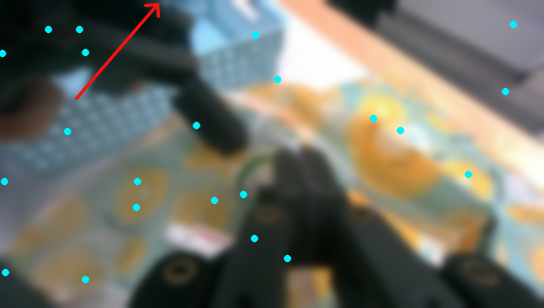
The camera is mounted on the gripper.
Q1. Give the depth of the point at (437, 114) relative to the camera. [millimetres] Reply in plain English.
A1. In this image, the depth of the point at (437, 114) is roughly 306 millimetres.

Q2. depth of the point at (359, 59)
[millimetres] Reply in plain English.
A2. The estimated depth of the point at (359, 59) from the camera is 414 millimetres.

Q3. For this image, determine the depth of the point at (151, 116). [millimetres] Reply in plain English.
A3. From the viewpoint of this photo, the point at (151, 116) is 273 millimetres away.

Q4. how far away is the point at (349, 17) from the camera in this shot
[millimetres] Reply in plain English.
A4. In this image, the depth of the point at (349, 17) is roughly 1348 millimetres.

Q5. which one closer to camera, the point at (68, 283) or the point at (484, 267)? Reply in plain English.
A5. Weighing the point at (68, 283) against the point at (484, 267) for camera distance, the nearer is the point at (484, 267).

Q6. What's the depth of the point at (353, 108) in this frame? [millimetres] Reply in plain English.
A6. The camera is separated from the point at (353, 108) by 315 millimetres.

